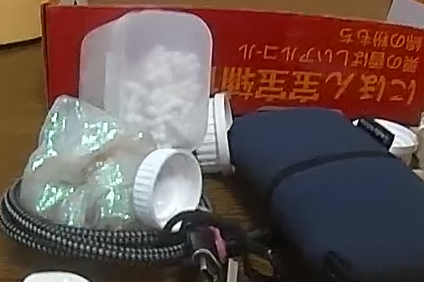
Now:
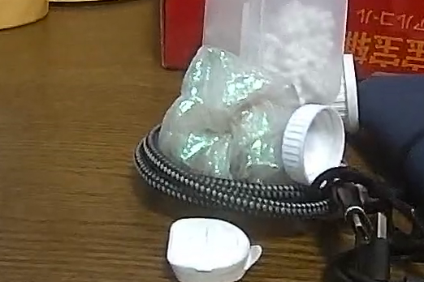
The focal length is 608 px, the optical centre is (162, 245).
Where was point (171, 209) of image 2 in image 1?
[33, 260]
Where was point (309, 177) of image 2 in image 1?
[160, 223]
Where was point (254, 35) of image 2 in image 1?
[117, 83]
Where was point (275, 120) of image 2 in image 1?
[128, 170]
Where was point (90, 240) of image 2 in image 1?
out of view
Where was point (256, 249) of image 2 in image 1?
out of view
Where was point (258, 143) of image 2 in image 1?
[111, 195]
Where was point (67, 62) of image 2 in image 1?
out of view
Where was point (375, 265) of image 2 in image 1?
out of view
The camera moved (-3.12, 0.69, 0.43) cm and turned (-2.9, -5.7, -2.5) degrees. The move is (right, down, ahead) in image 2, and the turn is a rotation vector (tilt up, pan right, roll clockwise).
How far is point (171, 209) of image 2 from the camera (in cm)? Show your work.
In image 1: (33, 260)
Lens distortion: small
Corrected for the turn = (33, 260) rotated by (2.9, 5.7, 2.5) degrees = (95, 225)
Disparity in x = 95 − 171 = -76 px
Pixels from centre = 95 − 162 = -67 px
Depth = (focal length × move right − pixels from centre × move ahead) / disparity = (608 × (-3.12) − (-67) × 0.43) / (-76) = (-1896.96 − (-28.81)) / (-76) = -1868.15 / (-76) = 24.6 cm
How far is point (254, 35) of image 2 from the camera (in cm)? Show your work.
In image 1: (117, 83)
Lens distortion: too large to triangulate
Estimated depth ≈ 25.5 cm
